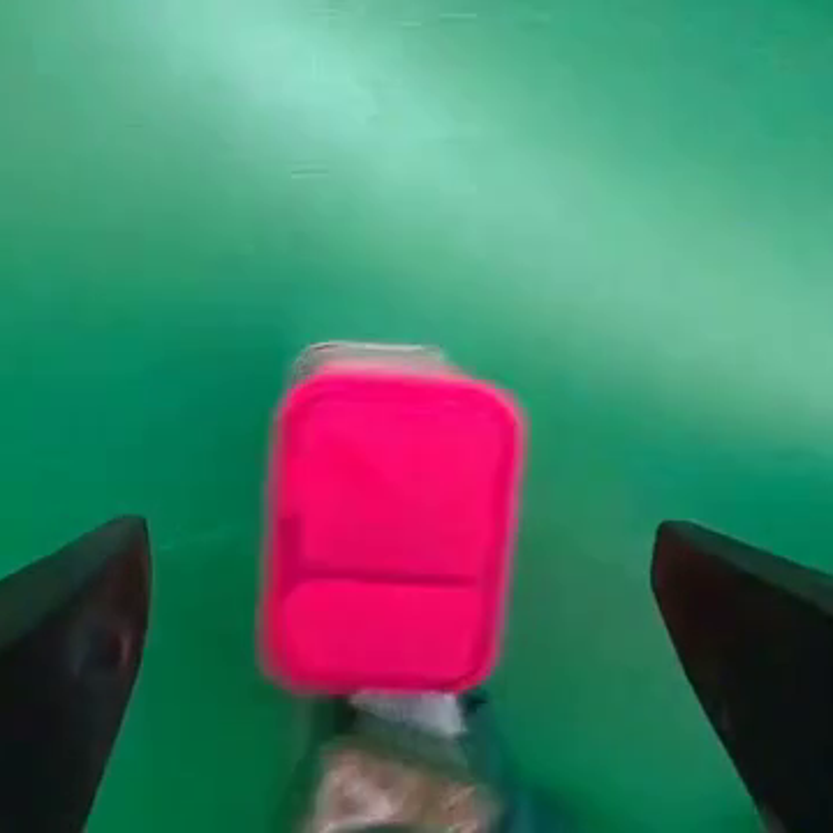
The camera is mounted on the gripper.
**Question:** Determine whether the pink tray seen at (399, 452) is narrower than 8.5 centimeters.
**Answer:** Yes

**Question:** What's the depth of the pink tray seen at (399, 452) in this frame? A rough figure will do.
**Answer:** 0.15 meters

